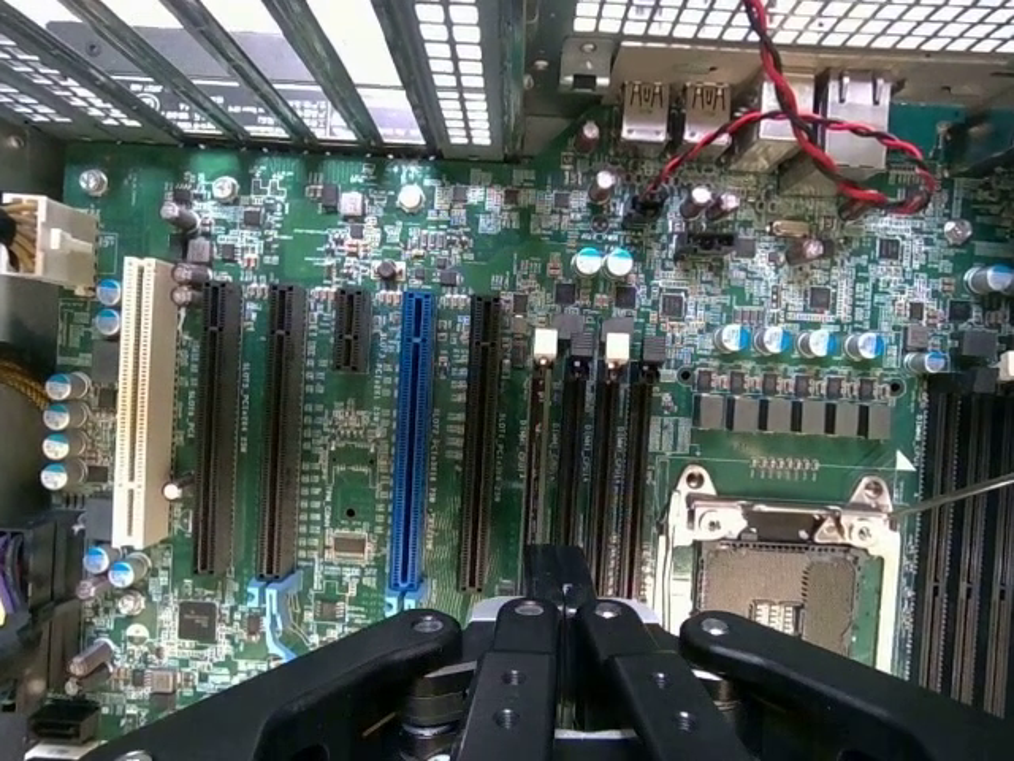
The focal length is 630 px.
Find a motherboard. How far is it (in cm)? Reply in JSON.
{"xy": [398, 523], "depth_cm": 18.9}
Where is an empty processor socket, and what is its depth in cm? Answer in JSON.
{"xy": [786, 554], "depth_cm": 19.4}
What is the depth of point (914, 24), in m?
0.14
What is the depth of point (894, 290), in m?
0.20
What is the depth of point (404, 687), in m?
0.10
